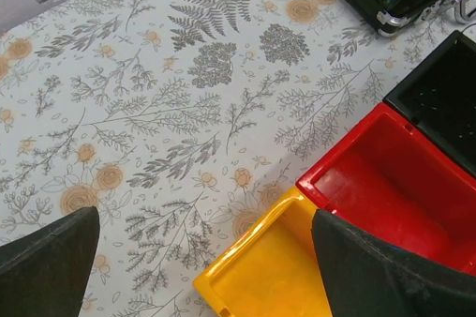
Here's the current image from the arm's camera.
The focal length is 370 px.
**Question:** What's the distance from my viewpoint to the yellow bin at <263, 287>?
a. 360 millimeters
b. 216 millimeters
**Answer:** a. 360 millimeters

**Question:** How far left or right of the fingertips is the yellow bin at <263, 287>?
a. left 55 millimeters
b. right 55 millimeters
**Answer:** b. right 55 millimeters

**Question:** Straight-line distance, gripper fingertips to the black open-topped plastic bin at <439, 98>?
a. 403 millimeters
b. 183 millimeters
c. 883 millimeters
**Answer:** a. 403 millimeters

